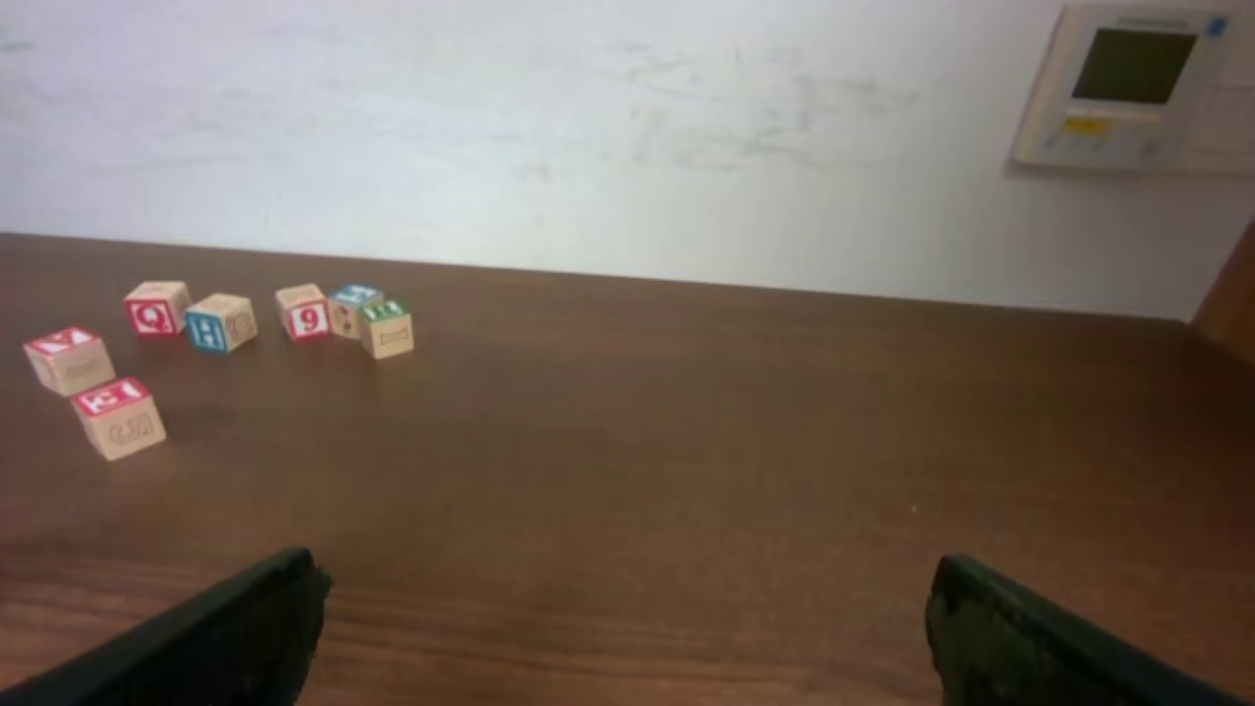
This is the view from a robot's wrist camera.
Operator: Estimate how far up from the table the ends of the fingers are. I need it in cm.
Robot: 17.2
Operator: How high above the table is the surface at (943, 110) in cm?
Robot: 17.9
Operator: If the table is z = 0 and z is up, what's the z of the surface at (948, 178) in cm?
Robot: 12.1
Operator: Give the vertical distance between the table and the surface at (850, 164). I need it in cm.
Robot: 12.7
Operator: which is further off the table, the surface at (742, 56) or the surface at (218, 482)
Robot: surface at (742, 56)
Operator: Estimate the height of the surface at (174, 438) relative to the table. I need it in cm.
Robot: 0.0
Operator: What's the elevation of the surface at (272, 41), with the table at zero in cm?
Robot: 19.2
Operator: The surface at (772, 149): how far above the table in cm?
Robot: 13.4
